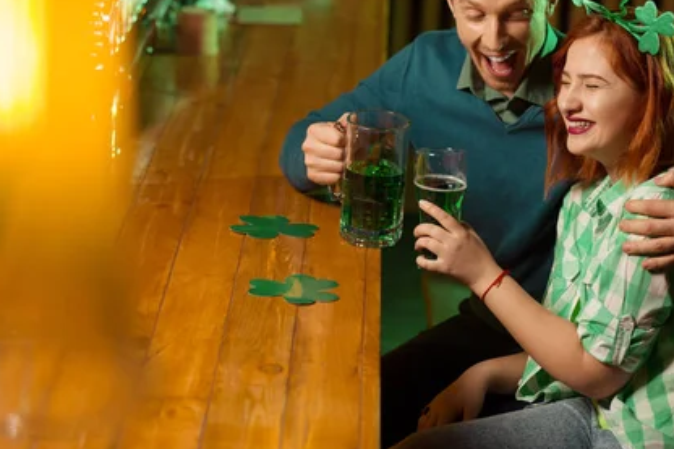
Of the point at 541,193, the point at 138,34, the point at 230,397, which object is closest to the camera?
the point at 230,397

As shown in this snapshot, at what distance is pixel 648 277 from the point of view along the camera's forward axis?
81.7 inches

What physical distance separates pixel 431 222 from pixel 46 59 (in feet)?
4.33

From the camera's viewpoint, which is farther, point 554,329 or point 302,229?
point 302,229

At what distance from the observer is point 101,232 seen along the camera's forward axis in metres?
2.51

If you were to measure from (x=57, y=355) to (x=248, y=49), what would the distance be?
1.87 m

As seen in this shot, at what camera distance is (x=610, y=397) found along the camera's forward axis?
7.43ft

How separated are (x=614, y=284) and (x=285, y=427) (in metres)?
0.58

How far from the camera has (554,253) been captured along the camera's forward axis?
2.63m

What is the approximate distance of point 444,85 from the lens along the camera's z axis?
280cm

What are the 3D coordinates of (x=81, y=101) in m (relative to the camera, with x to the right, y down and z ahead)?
(-0.56, -0.27, 3.05)

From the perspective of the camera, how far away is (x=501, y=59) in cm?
266

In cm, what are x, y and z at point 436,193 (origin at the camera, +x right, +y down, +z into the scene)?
(17, -5, 231)

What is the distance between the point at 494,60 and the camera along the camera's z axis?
2663 millimetres

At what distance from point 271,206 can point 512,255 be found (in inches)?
19.6

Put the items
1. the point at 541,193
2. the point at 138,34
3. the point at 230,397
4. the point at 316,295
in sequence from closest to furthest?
the point at 230,397
the point at 316,295
the point at 541,193
the point at 138,34

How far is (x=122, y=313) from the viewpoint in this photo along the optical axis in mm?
2182

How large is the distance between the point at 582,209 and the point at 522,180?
37cm

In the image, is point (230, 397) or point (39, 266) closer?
point (230, 397)

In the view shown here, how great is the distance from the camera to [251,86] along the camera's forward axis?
345cm

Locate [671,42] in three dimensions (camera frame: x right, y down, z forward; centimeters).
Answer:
(53, -28, 218)

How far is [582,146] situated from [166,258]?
730 millimetres

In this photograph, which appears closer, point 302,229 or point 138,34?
point 302,229
